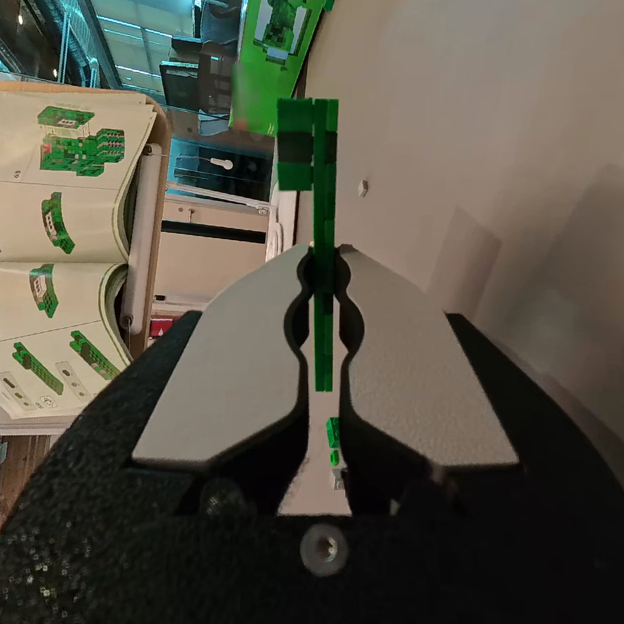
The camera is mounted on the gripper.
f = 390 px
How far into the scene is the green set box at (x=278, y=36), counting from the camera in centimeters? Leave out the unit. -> 40.9
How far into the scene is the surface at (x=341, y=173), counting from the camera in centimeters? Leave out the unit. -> 29.7
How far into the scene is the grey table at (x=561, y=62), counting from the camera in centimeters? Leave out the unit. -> 11.0
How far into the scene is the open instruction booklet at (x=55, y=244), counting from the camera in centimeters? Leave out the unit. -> 42.0
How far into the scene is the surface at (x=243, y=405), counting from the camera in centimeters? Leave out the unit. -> 7.5
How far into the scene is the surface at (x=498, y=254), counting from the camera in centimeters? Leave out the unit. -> 13.3
